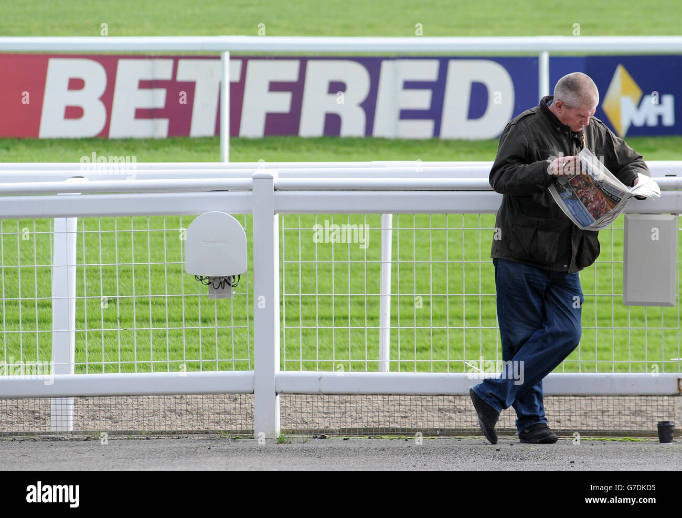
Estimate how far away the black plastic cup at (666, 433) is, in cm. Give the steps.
Endpoints: (665, 420), (665, 443)
True size ≈ 11.2 cm
Size in the image = 443 − 420 = 23 px
Focal length ≈ 880 px
Depth = focal length × true size / size in the image = 880 × 11.2 / 23 = 428.5 cm
